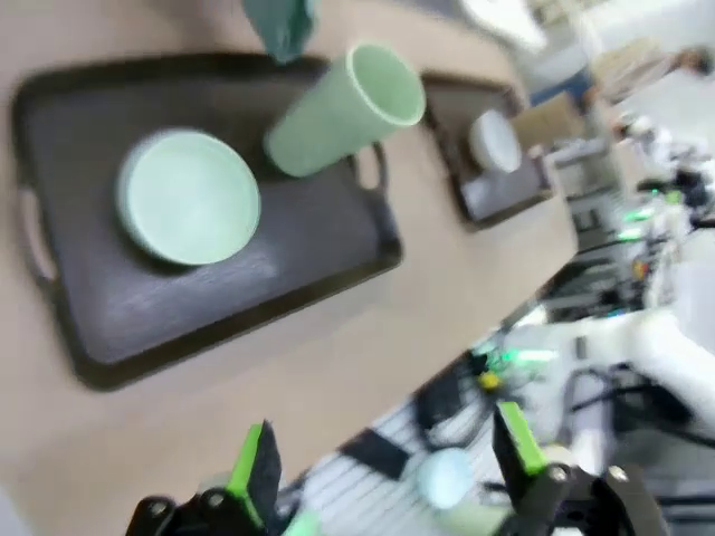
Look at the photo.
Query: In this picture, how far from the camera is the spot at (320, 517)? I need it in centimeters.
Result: Close to 58.1 centimeters.
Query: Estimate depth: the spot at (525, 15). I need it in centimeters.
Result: Roughly 120.3 centimeters.
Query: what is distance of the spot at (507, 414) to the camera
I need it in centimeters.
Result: That's 11.3 centimeters.
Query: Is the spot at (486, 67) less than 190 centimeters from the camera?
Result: Yes
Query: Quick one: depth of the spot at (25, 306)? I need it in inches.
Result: About 10.0 inches.
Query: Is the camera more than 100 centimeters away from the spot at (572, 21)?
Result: Yes
